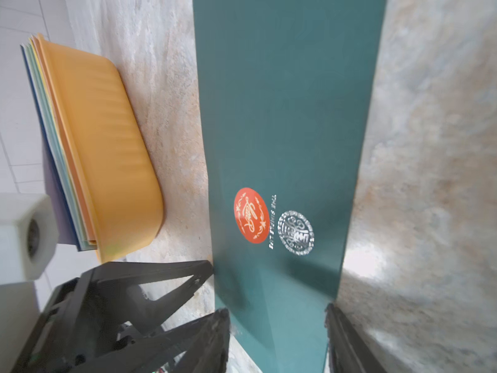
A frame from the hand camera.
After applying np.flipud to the image, which would appear lower, the dark green envelope or the orange sticker seen at [250, 210]? Answer in JSON.
Answer: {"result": "the dark green envelope"}
Would the dark green envelope need a longer hook than the orange sticker seen at [250, 210] to pull it in to the camera? Answer in JSON.
Answer: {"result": "no"}
